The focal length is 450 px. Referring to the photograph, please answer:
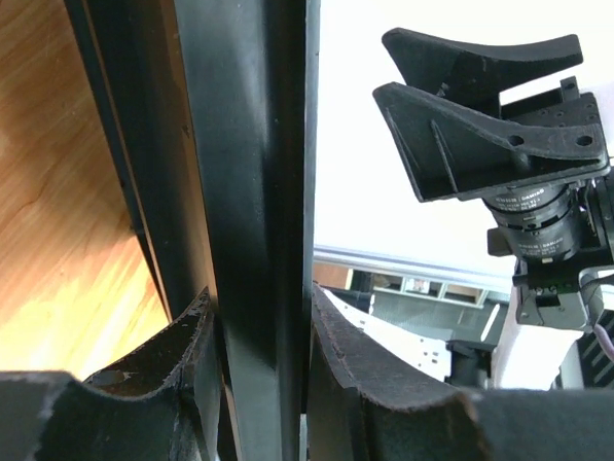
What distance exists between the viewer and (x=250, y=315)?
0.097 m

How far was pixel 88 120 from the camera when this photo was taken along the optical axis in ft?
1.105

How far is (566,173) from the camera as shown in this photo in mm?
255

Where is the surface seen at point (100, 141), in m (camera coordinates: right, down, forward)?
(-0.171, -0.073, 0.353)

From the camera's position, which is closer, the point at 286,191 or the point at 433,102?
the point at 286,191

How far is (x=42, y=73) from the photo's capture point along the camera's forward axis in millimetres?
285

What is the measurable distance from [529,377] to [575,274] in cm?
19.3

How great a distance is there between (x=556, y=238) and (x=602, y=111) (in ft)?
0.316

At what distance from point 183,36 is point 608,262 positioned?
1.242ft

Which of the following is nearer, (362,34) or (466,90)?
(466,90)

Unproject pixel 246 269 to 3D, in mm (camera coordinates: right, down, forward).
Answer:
(-13, 8, 91)

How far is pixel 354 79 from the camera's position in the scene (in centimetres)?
65.9

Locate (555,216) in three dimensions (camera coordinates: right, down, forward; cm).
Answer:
(17.5, -1.0, 32.8)

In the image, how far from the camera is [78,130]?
0.326 meters

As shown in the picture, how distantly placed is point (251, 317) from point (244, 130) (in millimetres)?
43

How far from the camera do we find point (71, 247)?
335 mm

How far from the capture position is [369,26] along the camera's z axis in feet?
1.960

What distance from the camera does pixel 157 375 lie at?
70 mm

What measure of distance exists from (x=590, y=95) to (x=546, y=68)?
0.031m

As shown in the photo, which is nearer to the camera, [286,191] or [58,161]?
[286,191]

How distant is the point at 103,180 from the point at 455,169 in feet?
0.903

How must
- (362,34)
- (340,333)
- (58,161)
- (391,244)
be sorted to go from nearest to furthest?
(340,333) → (58,161) → (362,34) → (391,244)

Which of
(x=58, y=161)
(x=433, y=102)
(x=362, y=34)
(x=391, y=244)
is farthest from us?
(x=391, y=244)
